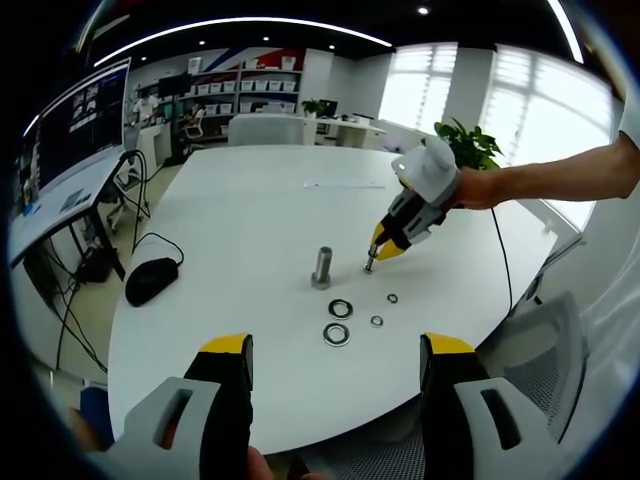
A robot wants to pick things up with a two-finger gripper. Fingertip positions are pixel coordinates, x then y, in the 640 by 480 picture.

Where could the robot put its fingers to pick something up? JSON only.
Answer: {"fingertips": [[309, 261], [336, 271]]}

